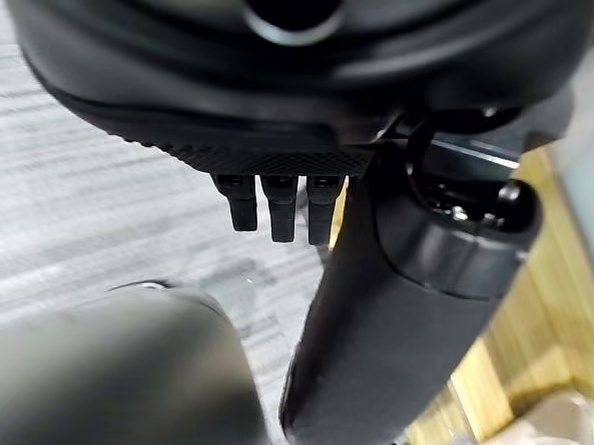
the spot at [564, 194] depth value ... 42.9 cm
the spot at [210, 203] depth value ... 61.3 cm
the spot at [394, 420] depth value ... 7.9 cm
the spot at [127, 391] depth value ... 9.9 cm
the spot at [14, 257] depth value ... 52.8 cm
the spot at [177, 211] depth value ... 59.5 cm
